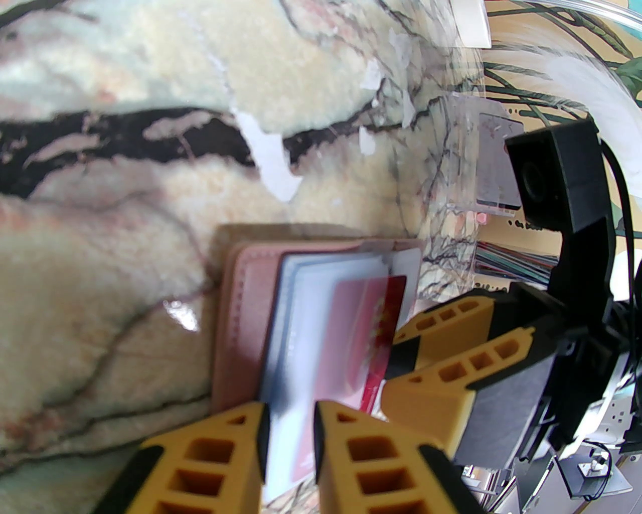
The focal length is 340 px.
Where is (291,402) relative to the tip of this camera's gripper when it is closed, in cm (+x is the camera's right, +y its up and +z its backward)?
(0.5, -0.3, -0.6)

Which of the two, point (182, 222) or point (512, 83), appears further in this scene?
point (512, 83)

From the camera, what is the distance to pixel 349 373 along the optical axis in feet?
0.40

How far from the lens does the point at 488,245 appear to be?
0.53 meters

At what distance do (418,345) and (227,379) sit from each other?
0.10 meters

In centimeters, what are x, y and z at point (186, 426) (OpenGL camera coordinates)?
(-2.6, -4.4, -7.1)

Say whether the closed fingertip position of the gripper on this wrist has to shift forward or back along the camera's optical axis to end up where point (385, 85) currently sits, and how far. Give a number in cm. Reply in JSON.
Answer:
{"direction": "forward", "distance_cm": 4.3}

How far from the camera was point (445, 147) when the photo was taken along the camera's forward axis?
0.24 m

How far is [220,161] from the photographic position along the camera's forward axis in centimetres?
7.3

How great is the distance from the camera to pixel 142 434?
6.4cm

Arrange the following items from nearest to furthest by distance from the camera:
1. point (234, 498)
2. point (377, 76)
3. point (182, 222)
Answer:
1. point (234, 498)
2. point (182, 222)
3. point (377, 76)

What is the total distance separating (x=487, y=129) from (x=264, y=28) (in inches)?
10.85

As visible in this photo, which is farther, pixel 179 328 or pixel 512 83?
pixel 512 83

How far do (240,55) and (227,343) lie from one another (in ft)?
0.23

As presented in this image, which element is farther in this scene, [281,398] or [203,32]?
[281,398]

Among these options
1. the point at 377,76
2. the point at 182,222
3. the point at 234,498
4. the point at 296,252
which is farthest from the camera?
the point at 377,76

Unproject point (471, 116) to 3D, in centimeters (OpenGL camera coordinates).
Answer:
(16.8, 12.2, -25.9)

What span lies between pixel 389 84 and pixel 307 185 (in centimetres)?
8.1

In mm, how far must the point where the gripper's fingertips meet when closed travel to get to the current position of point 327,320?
30

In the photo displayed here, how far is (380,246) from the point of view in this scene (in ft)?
0.42

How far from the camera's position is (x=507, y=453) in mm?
92

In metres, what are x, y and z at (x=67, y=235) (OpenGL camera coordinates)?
(-0.039, 0.002, -0.048)

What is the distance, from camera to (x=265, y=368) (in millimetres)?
87

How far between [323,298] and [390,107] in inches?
3.89

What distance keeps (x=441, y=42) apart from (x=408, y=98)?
12.2cm

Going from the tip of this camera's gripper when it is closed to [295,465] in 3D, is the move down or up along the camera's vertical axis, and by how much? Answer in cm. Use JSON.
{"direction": "down", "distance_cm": 3.9}

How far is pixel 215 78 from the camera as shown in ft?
0.22
